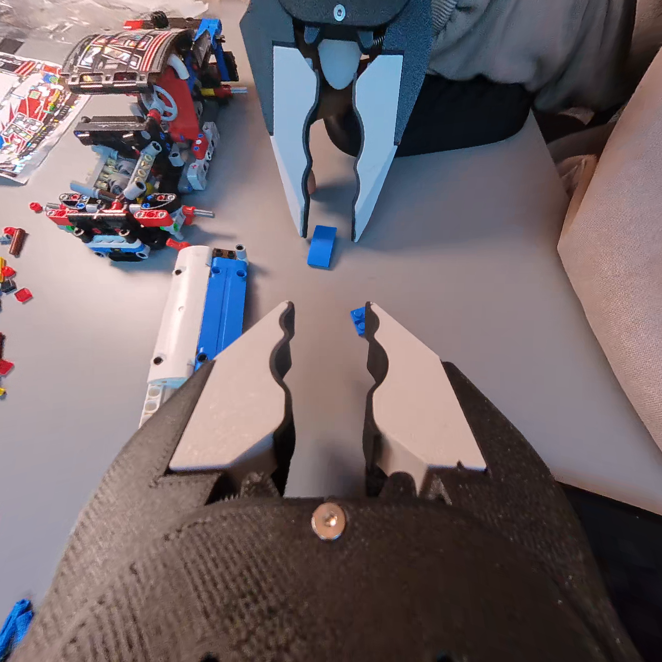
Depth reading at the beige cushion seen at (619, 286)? About 15.4 cm.
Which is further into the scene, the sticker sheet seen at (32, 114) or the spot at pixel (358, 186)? The sticker sheet seen at (32, 114).
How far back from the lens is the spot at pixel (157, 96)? About 20.6 cm.
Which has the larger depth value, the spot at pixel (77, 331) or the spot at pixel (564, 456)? The spot at pixel (77, 331).
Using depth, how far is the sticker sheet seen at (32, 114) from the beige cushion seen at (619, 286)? About 51.1 cm.
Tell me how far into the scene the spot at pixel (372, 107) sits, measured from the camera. About 16.1 cm.
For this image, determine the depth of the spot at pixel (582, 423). About 15.7 cm.
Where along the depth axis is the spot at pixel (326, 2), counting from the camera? About 13.8 cm.
